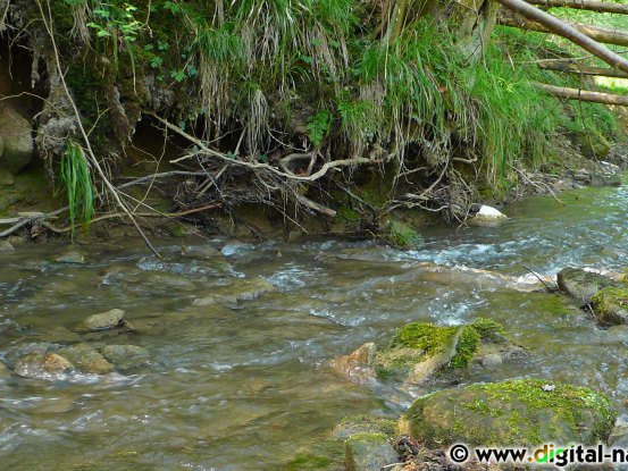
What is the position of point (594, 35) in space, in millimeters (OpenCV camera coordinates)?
(2976, -2120, 7487)

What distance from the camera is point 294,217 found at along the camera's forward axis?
6501 millimetres

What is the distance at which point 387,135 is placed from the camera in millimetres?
6254

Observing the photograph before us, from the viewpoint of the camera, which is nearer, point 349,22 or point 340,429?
point 340,429

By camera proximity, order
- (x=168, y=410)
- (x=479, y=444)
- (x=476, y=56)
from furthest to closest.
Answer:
(x=476, y=56)
(x=168, y=410)
(x=479, y=444)

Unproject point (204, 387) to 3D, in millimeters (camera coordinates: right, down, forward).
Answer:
(-525, 734, 3413)

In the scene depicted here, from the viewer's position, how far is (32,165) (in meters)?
5.83

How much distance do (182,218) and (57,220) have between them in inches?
42.5

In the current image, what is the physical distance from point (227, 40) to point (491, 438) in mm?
4060

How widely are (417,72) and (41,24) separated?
3.09m

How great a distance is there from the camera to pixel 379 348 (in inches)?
156

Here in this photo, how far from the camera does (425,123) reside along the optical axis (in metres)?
6.40

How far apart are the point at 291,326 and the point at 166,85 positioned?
2.45 meters

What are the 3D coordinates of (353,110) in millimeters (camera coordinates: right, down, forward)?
(337, -1059, 5994)

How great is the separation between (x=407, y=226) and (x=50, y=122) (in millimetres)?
3325

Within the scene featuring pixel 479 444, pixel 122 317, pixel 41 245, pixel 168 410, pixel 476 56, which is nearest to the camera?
pixel 479 444

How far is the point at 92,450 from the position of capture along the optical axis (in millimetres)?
2761

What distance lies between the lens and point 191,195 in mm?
6182

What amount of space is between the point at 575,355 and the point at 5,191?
437 cm

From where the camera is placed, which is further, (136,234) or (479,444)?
(136,234)

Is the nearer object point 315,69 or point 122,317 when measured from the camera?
point 122,317

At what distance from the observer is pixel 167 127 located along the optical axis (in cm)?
585

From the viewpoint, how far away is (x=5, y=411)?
3025mm
